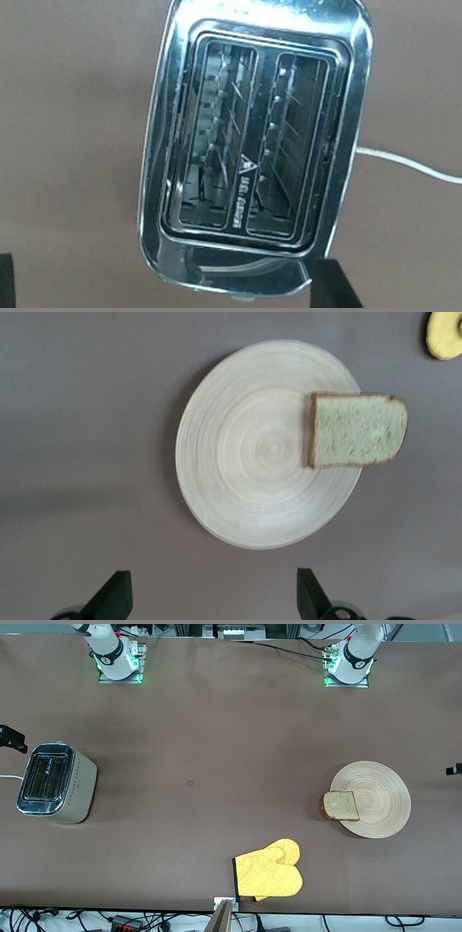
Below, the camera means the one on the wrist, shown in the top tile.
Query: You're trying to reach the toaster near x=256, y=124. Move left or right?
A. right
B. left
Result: A
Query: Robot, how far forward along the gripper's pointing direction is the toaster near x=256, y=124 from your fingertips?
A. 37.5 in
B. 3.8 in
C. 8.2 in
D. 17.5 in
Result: C
